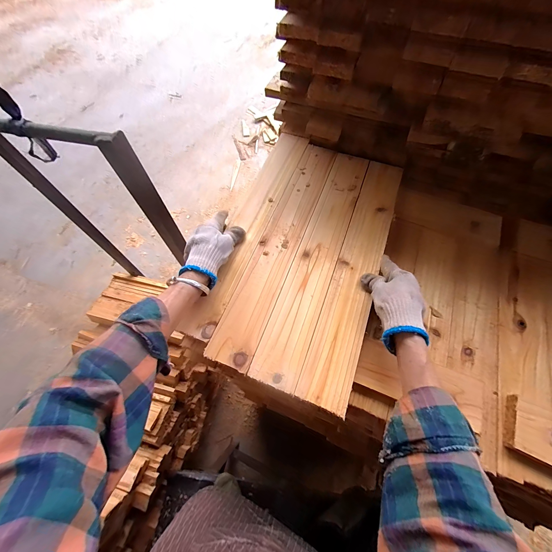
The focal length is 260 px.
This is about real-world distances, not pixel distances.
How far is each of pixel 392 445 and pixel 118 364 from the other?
316 millimetres

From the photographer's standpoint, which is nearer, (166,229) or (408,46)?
(408,46)

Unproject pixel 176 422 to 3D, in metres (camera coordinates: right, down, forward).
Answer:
(-0.425, 0.630, 1.114)

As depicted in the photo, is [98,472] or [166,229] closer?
[98,472]

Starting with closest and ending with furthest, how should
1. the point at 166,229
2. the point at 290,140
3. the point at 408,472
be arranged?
the point at 408,472 < the point at 290,140 < the point at 166,229

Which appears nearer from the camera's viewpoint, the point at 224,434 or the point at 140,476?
the point at 140,476

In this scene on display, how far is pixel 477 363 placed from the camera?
1.335 ft

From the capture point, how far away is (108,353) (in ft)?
0.929

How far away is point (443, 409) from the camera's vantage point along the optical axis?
0.281 m

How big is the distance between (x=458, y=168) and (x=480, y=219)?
4.77 inches

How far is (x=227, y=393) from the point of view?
1.870 metres

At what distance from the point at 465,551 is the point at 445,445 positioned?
0.245 ft

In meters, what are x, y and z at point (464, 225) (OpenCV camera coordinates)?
(0.374, -0.100, 0.514)

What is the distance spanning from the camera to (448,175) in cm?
56.9

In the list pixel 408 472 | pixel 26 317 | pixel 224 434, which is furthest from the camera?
pixel 26 317

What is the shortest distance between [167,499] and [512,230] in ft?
4.678

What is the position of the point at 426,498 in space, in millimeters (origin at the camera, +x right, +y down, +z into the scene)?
(142, 210, 245)

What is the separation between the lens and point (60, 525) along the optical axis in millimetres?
182

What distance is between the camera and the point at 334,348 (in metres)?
0.383

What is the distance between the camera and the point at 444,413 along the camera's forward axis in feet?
0.913

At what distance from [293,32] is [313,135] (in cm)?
18.3

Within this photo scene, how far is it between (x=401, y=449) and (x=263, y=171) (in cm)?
52.4

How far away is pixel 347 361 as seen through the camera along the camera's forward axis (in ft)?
1.230
